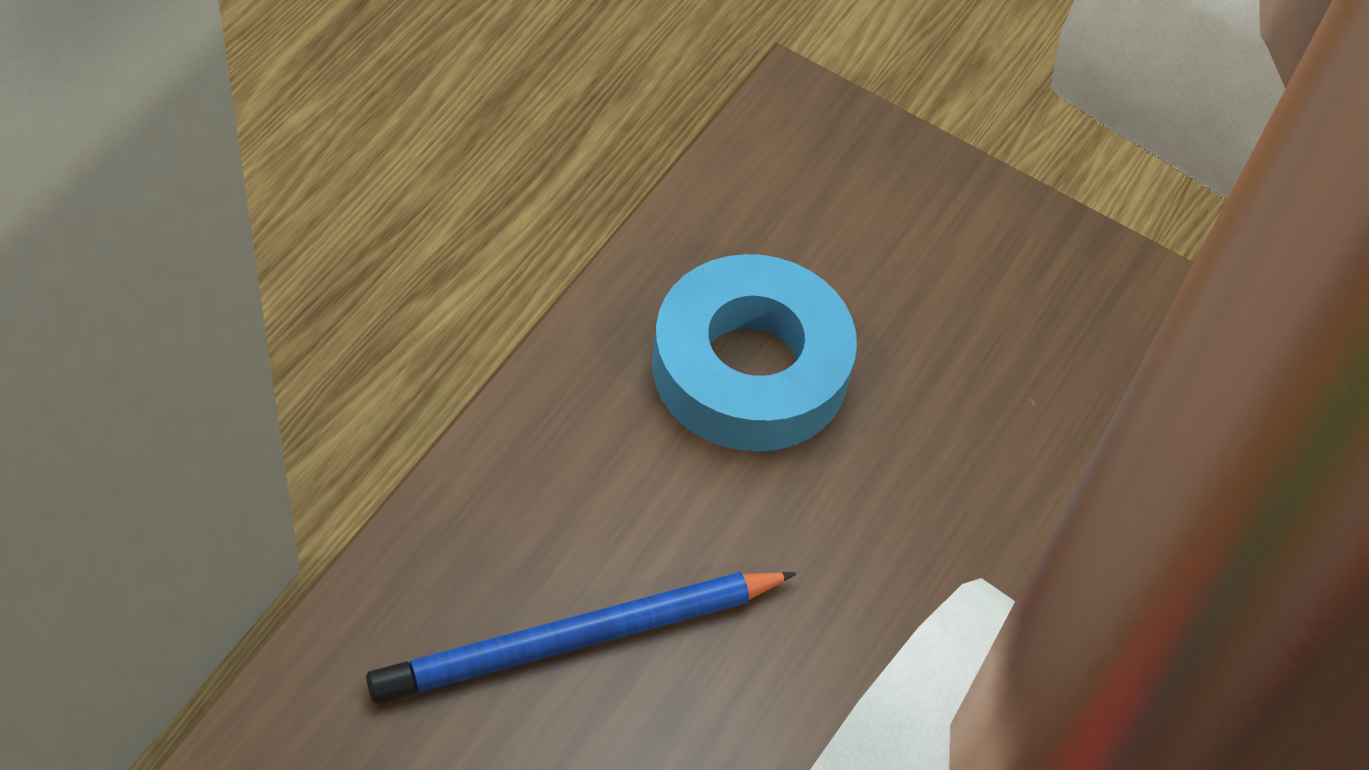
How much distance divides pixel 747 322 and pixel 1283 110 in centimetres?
41.4

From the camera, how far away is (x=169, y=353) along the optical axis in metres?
1.169

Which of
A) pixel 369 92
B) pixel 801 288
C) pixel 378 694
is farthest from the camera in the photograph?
pixel 369 92

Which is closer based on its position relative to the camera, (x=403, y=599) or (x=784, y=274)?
(x=403, y=599)

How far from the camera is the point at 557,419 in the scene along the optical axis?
708mm

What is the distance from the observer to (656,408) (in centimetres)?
71.4

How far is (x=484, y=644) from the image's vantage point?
0.651 metres

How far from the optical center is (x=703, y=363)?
2.303 ft

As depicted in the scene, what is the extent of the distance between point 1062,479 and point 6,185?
1.645 ft

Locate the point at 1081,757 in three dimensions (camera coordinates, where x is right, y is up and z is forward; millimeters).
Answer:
(72, -68, 394)

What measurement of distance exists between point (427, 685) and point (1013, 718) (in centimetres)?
27.4

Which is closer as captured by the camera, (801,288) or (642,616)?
(642,616)

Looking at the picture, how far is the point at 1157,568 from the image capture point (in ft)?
1.185

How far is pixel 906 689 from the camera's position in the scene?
453 millimetres

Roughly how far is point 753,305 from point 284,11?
1.157 m

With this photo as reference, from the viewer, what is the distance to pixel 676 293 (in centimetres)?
71.6

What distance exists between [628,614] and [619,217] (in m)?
1.058

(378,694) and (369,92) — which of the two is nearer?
(378,694)

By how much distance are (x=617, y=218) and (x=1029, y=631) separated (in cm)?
130.9

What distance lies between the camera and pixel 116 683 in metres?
1.330

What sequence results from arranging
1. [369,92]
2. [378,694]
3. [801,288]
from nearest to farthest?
[378,694], [801,288], [369,92]

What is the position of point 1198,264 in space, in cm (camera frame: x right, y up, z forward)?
(8.3, 1.9, 34.9)

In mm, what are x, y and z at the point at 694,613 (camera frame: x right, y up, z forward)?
(3, -70, 666)
